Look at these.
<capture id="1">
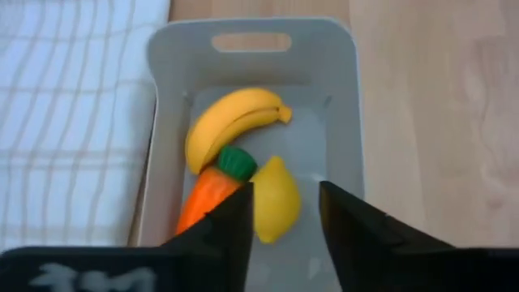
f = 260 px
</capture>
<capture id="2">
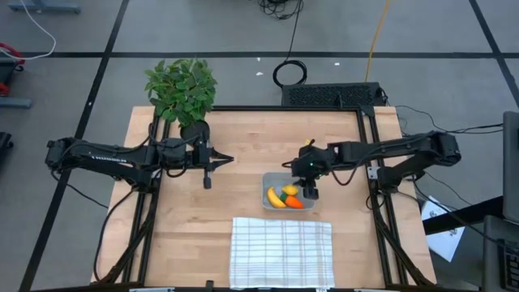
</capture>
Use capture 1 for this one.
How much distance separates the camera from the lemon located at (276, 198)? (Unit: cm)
17.9 centimetres

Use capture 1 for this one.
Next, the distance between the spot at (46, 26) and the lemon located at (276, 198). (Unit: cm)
29.8 centimetres

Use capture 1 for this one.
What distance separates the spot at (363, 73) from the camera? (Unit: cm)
24.2 centimetres

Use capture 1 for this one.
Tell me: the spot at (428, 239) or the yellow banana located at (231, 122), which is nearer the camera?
the spot at (428, 239)

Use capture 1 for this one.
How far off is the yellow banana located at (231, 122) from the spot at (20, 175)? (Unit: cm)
18.2 centimetres

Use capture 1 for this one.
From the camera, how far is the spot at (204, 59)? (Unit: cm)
20.7 centimetres

